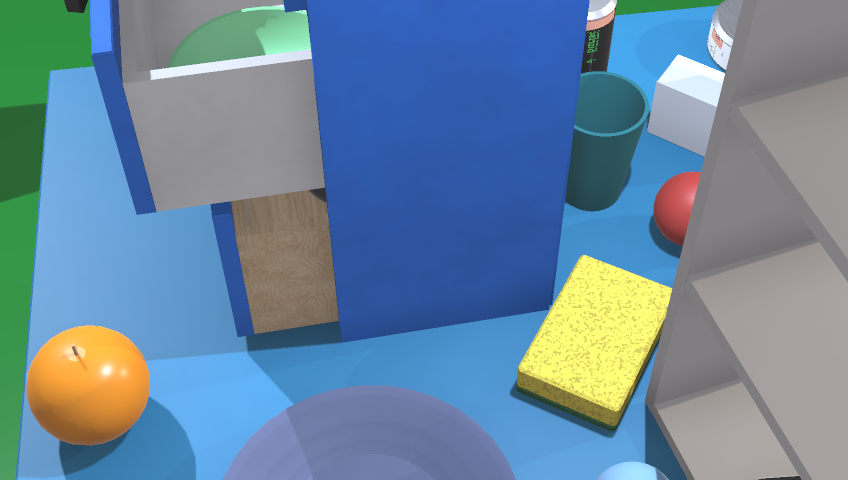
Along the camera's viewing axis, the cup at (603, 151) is 35.1 in out.
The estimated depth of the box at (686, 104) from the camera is 38.0 in.
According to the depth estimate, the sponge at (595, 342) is 33.1 in from the camera.
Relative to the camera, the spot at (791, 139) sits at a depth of 23.4 in.
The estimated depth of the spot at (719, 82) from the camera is 37.9 in.
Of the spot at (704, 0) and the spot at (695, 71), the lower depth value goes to the spot at (695, 71).
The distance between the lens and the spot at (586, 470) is 31.9 in.
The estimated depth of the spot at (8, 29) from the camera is 96.9 in.
